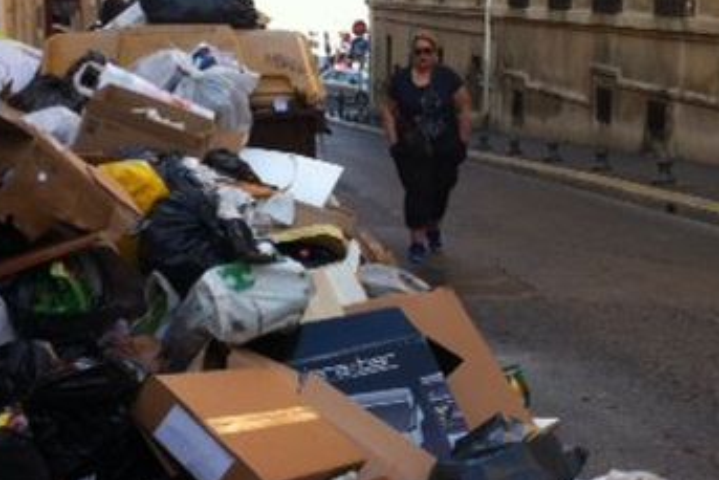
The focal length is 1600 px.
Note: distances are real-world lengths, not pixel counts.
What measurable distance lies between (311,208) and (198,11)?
3.78 m

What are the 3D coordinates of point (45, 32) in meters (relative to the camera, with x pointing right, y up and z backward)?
(-5.40, 3.57, -27.40)

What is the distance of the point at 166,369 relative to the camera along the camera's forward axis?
4952 millimetres

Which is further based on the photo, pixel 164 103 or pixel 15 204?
pixel 164 103

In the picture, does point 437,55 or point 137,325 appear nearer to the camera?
point 137,325

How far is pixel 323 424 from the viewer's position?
15.0 feet

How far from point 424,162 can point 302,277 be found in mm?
4955

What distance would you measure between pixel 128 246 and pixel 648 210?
9.42m

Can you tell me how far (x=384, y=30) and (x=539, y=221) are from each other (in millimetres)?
26019

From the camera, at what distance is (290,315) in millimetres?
4975

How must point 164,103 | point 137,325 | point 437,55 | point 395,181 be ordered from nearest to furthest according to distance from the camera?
point 137,325 < point 164,103 < point 437,55 < point 395,181

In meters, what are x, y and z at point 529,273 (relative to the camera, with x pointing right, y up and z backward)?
(1.05, -0.21, -9.89)

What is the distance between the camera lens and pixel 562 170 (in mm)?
17937

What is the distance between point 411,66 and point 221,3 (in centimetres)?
146

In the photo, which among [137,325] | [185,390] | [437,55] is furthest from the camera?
[437,55]

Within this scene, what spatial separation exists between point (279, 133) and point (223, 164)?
225 centimetres

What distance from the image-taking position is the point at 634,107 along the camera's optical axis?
2014cm

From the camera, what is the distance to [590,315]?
8.39 metres

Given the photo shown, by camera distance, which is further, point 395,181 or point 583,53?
point 583,53

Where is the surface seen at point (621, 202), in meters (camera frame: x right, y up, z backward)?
(2.49, 0.36, -15.18)

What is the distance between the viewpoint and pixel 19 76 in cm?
982

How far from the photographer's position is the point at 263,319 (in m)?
4.91

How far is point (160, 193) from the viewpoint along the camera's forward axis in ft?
20.4
